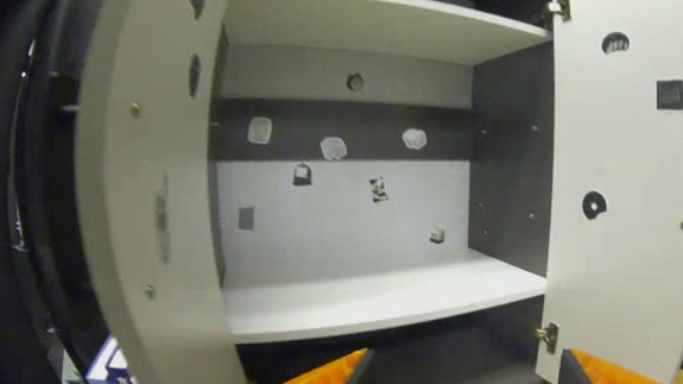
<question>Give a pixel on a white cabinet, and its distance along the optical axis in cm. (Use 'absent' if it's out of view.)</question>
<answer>column 377, row 298, 51.4 centimeters</answer>
